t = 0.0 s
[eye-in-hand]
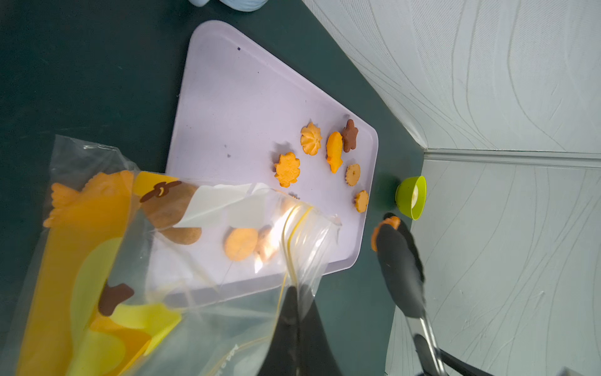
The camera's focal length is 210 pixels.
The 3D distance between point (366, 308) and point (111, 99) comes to 0.61 meters.
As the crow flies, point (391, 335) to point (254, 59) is 0.84 meters.
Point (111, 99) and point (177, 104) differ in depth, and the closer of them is point (111, 99).
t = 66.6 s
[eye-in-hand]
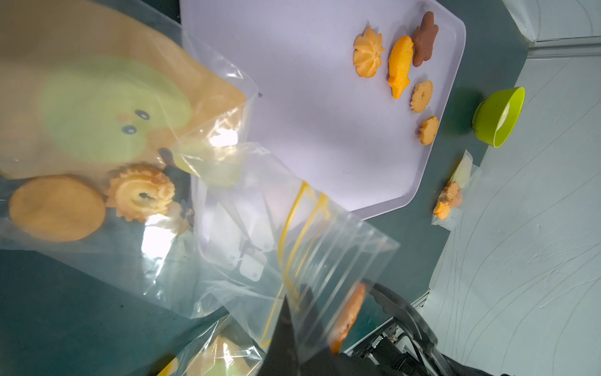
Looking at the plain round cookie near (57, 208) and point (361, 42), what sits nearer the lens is the plain round cookie near (57, 208).
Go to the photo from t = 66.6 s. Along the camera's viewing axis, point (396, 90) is 0.26 meters out.
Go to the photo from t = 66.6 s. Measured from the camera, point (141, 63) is 0.11 meters away.
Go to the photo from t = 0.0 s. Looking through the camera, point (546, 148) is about 0.53 meters away.
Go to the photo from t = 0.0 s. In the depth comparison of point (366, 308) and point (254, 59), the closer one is point (254, 59).
